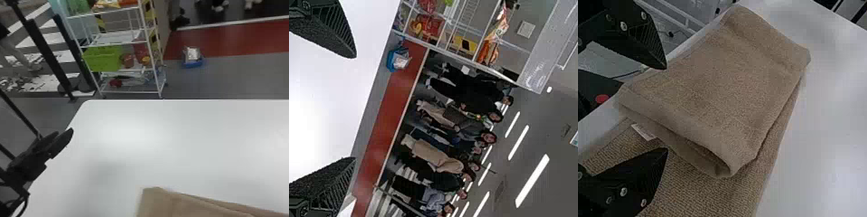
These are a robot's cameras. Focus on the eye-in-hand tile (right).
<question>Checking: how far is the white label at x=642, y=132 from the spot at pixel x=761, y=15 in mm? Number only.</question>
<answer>395</answer>
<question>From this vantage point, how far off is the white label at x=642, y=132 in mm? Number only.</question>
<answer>218</answer>
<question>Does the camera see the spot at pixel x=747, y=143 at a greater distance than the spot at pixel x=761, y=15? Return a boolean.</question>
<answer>False</answer>
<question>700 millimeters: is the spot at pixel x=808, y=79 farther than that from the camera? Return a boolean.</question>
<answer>False</answer>
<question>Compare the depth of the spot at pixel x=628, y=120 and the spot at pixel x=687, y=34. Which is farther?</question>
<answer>spot at pixel x=687, y=34</answer>
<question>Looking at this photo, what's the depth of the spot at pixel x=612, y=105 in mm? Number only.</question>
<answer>230</answer>
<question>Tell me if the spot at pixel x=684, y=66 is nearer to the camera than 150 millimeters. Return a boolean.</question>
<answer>False</answer>
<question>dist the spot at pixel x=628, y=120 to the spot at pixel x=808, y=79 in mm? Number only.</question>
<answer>309</answer>
